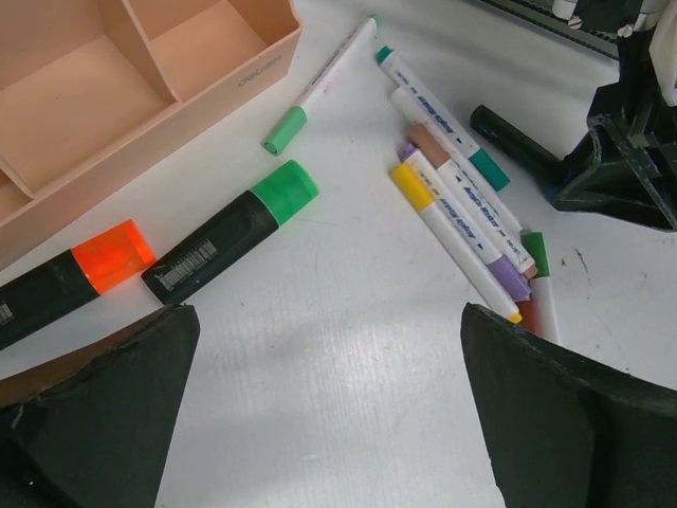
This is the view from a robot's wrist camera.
- If the green cap @ x=286, y=191 and the orange cap @ x=114, y=254 are sorted by x with reverse=False, which ends up last, the orange cap @ x=114, y=254 or the green cap @ x=286, y=191?
- the green cap
- If you rotated the image a full 360 degrees, which side of the green cap @ x=286, y=191 would the orange cap @ x=114, y=254 be on, right or left?
- left
- Which direction, right or left, would you tug the orange-capped marker @ x=46, y=293 to get it farther from the middle of the image?
- left
- Is the orange-capped marker @ x=46, y=293 closer to the image's right edge than to its left edge?
- no
